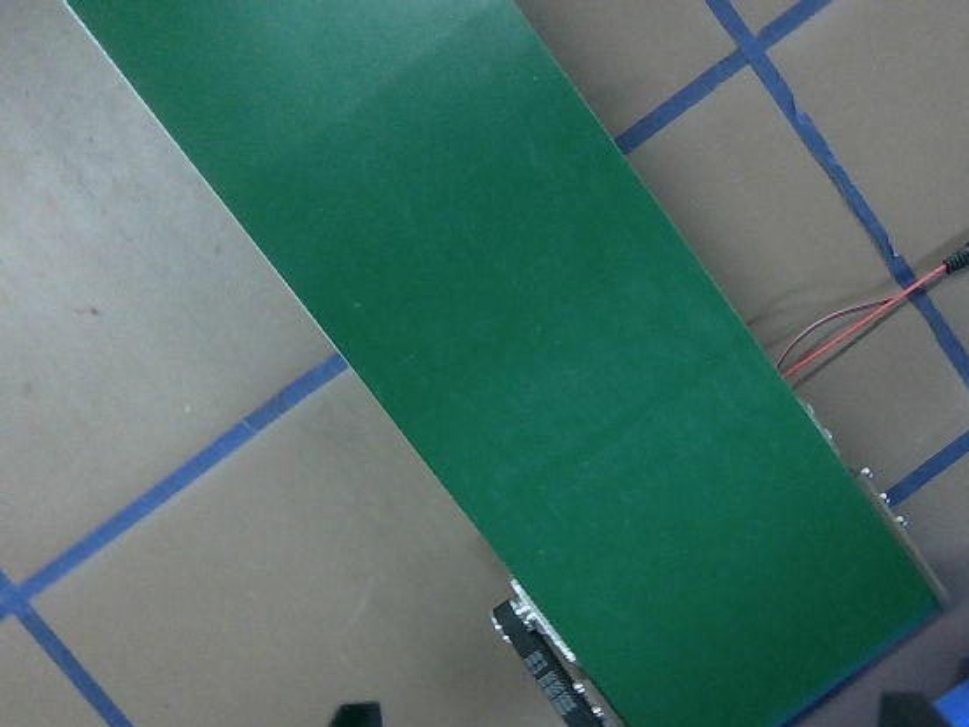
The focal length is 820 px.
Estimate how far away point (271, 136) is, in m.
0.340
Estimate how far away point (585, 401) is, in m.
0.358
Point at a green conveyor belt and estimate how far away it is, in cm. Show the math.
Position in the image: (404, 150)
Edges: (380, 399), (647, 193)
Size in pixels = sqrt((647 - 380)^2 + (399 - 193)^2) = 337 px
True size: about 14.5 cm
Distance from the camera = focal length * true size / size in pixels = 820 * 14.5 / 337 = 35.3 cm
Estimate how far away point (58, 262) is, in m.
0.410
